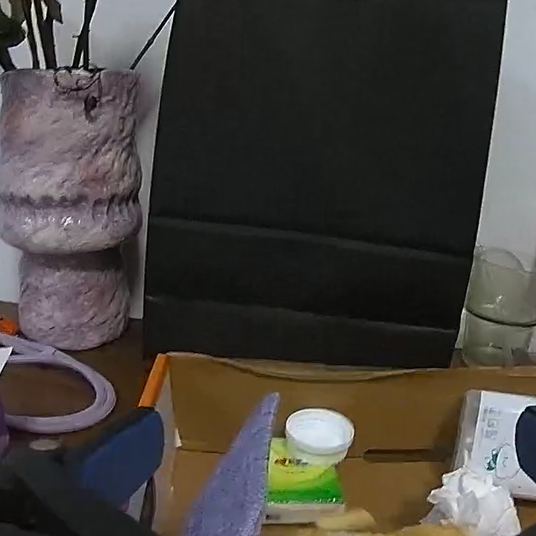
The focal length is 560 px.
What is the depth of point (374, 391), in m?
0.344
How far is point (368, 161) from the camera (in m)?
0.403
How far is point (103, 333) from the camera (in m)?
0.457
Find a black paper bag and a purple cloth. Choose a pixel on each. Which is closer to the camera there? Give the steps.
Black paper bag: at (316, 183), depth: about 40.8 cm
Purple cloth: at (222, 531), depth: about 17.6 cm
Depths: 17.6 < 40.8
Answer: purple cloth
